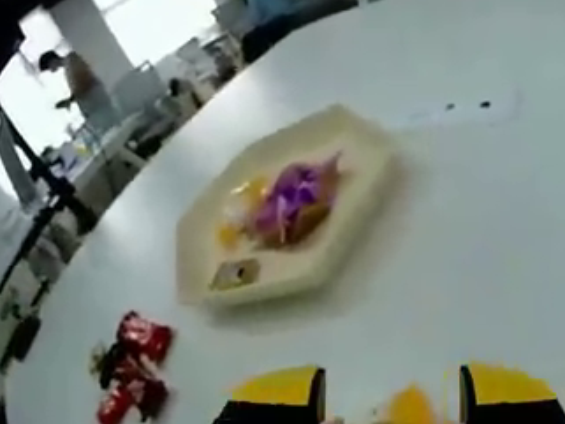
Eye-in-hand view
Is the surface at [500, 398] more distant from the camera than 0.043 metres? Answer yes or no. yes
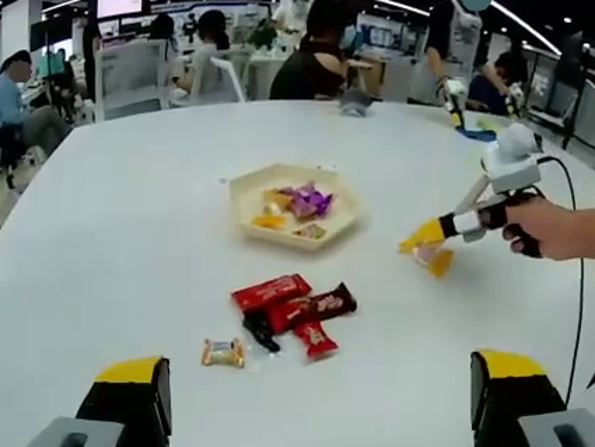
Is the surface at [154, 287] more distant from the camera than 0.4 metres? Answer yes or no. no
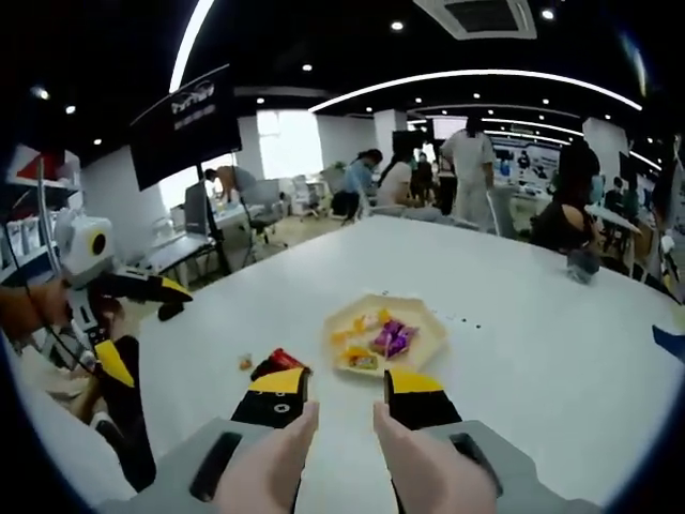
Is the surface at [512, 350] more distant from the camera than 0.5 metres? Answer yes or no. no
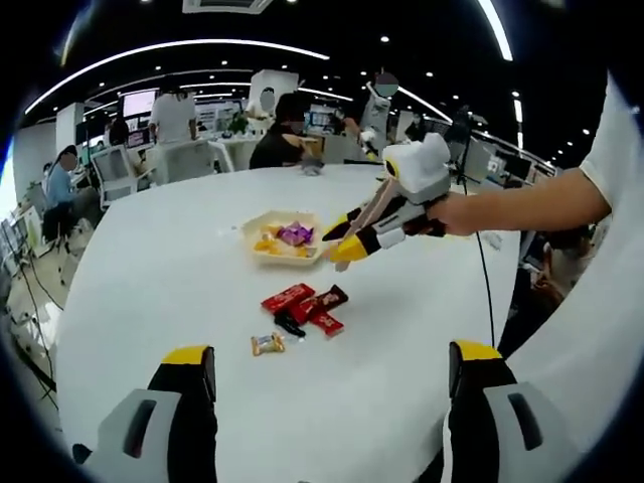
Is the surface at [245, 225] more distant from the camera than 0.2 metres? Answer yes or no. yes
